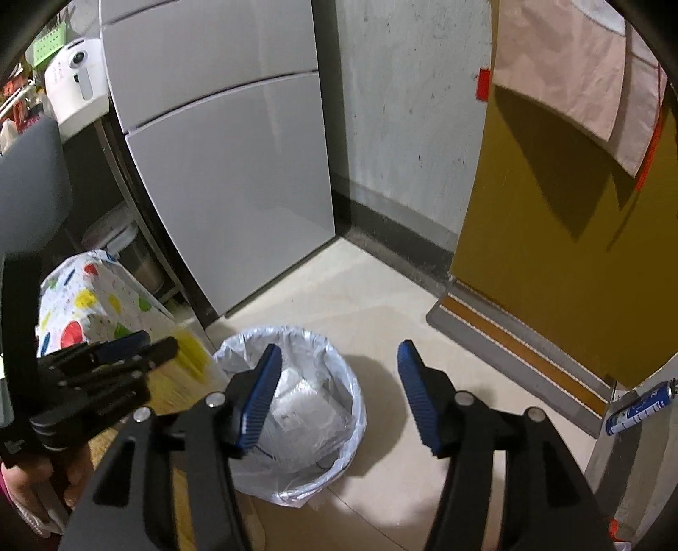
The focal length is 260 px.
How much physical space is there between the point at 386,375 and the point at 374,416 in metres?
0.112

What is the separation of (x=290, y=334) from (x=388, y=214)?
1.859 ft

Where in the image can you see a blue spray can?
[639, 407]

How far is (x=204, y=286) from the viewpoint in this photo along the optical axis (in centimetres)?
64.6

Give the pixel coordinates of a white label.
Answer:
(297,407)

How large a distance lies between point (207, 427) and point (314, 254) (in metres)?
0.876

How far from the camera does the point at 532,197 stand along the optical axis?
0.385 metres

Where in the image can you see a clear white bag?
(339, 360)

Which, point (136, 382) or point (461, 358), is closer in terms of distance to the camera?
point (136, 382)

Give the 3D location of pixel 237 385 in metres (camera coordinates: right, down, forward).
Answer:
(-0.036, 0.036, 0.085)

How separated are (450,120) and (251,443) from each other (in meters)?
0.652

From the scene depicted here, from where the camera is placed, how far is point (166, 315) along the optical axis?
1.662ft

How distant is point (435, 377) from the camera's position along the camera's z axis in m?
0.089

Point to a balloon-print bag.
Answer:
(89,304)

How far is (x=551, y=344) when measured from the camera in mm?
567

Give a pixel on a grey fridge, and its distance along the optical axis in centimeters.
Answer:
(229, 161), 51.2 centimeters

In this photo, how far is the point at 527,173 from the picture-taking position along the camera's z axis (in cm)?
36.5

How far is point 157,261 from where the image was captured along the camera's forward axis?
677 mm

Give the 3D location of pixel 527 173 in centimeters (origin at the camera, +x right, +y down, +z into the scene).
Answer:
(35.8, -21.2, 36.3)

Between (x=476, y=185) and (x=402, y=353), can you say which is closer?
(x=402, y=353)

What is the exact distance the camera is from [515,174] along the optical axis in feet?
1.262

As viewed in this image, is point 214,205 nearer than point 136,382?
No

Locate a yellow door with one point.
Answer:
(571, 254)
